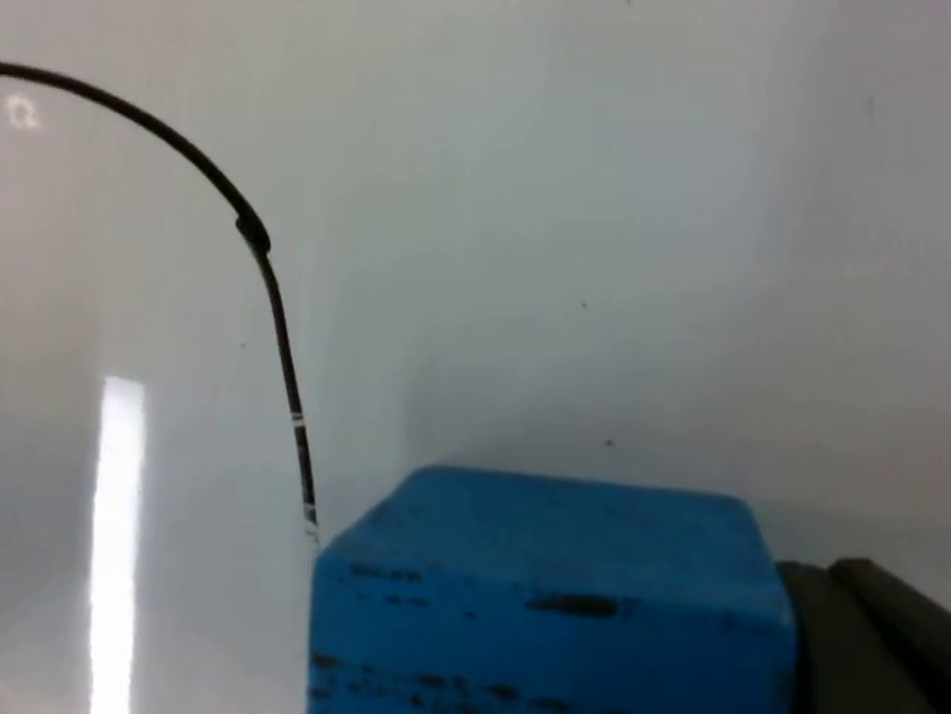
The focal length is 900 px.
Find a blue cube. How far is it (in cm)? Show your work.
Location: (491, 591)
Opposite edges: (314, 590), (783, 590)
Size in pixels = 783 - 314 = 469 px
Real size ≈ 5.3 cm
Distance from the camera = focal length * real size / size in pixels = 900 * 5.3 / 469 = 10.2 cm
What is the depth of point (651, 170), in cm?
13.8
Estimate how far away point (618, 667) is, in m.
0.097
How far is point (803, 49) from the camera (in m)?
0.132
